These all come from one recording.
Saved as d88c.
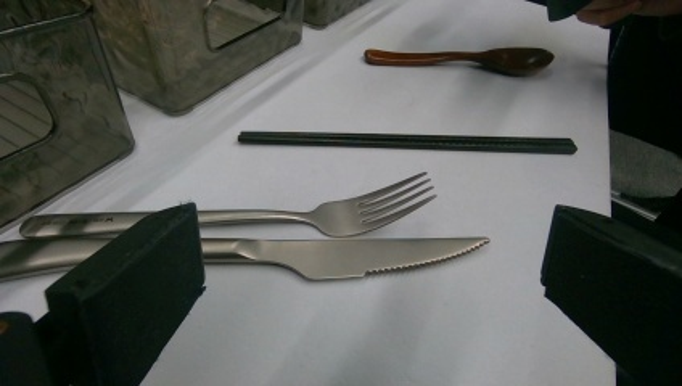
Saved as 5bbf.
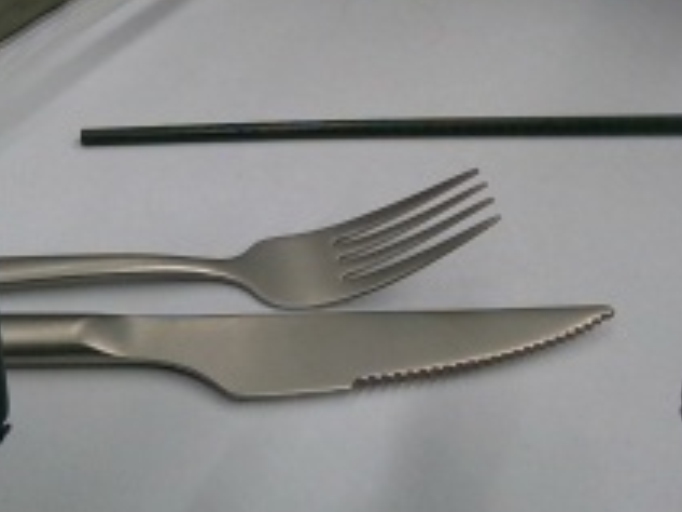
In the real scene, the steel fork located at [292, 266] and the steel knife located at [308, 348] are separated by 2.5 centimeters, point to point.
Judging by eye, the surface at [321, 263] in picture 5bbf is 18.1 centimeters from the camera.
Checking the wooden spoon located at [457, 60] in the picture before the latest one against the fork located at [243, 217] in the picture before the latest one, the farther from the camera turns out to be the wooden spoon.
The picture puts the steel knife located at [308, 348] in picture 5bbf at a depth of 16.2 centimeters.
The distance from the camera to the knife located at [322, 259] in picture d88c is 16.7 centimeters.
